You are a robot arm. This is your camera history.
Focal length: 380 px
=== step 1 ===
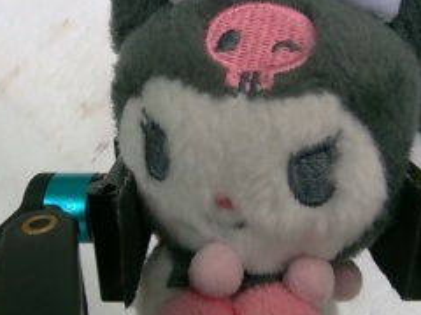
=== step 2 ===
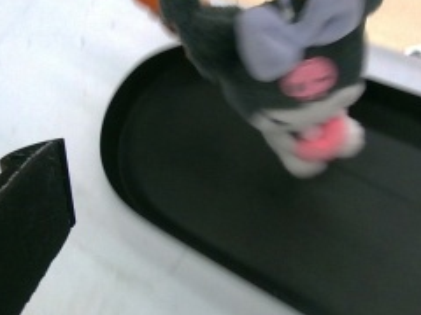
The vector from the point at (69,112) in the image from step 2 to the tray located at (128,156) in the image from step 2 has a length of 7.5 centimeters.
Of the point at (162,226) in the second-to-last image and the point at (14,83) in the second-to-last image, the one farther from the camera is the point at (14,83) in the second-to-last image.
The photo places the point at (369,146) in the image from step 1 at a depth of 6.9 centimeters.
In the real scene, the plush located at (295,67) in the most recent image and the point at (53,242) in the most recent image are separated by 11.7 centimeters, point to point.
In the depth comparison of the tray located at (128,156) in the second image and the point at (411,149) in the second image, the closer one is the point at (411,149) in the second image.
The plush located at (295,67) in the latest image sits 15.8 centimeters from the camera.
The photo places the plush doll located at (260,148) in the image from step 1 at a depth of 6.7 centimeters.
